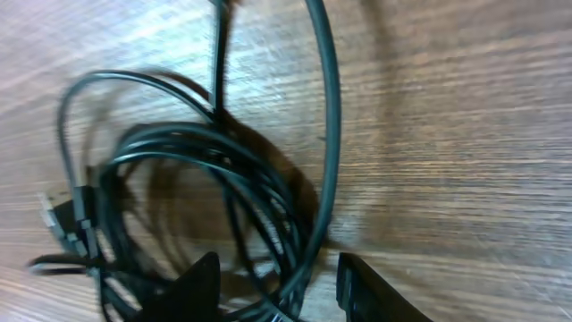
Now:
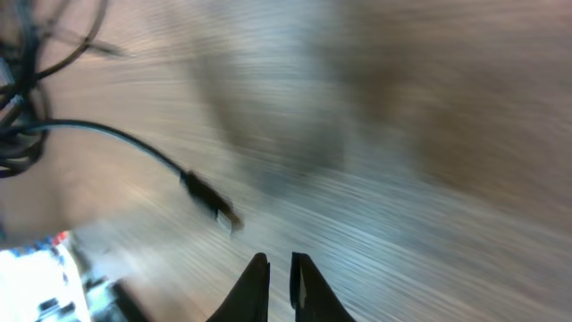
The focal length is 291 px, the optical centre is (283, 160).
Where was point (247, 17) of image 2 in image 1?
[45, 61]
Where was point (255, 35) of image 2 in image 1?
[58, 77]
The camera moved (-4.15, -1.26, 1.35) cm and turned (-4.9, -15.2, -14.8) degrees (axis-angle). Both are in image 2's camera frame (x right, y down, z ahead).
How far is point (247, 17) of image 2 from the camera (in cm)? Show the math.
Same point in image 1: (45, 61)
Lens distortion: small
Corrected for the turn = (45, 61) rotated by (4.9, 15.2, 14.8) degrees = (177, 7)
Disparity in x = 177 - 247 = -70 px
Pixels from centre = 177 - 283 = -106 px
Depth = (focal length * move right - pixels from centre * move ahead) / disparity = (291 * (-4.15) - (-106) * 1.35) / (-70) = (-1207.65 - (-143.1)) / (-70) = -1064.55 / (-70) = 15.2 cm
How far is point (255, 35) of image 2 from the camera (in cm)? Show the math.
Same point in image 1: (58, 77)
Lens distortion: small
Corrected for the turn = (58, 77) rotated by (4.9, 15.2, 14.8) degrees = (184, 23)
Disparity in x = 184 - 255 = -71 px
Pixels from centre = 184 - 283 = -99 px
Depth = (focal length * move right - pixels from centre * move ahead) / disparity = (291 * (-4.15) - (-99) * 1.35) / (-71) = (-1207.65 - (-133.65)) / (-71) = -1074 / (-71) = 15.1 cm
